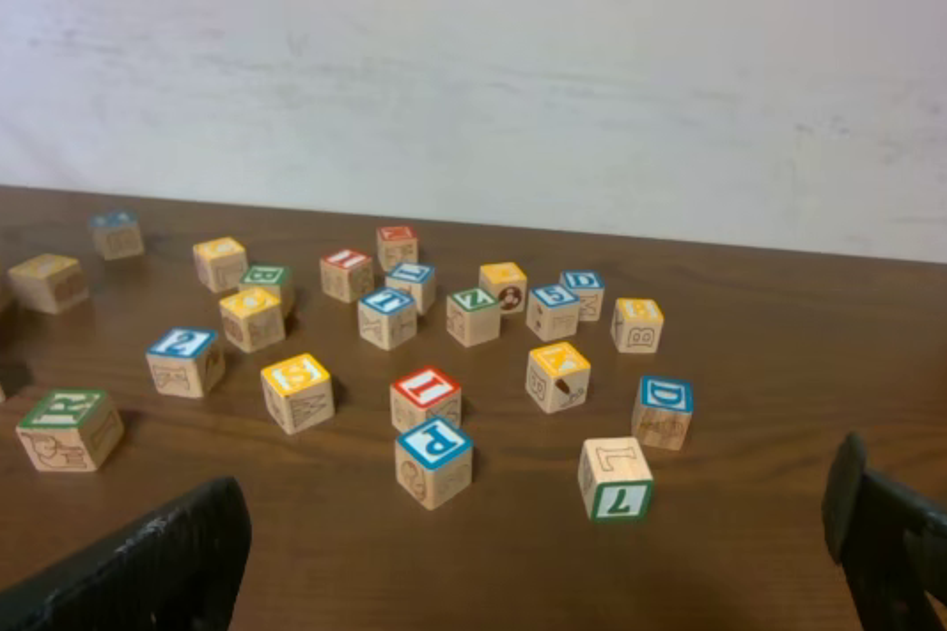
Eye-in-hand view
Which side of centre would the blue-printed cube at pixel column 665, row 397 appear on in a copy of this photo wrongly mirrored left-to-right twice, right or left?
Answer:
right
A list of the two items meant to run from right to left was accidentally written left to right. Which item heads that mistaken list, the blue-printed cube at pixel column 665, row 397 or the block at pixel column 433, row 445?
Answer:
the block
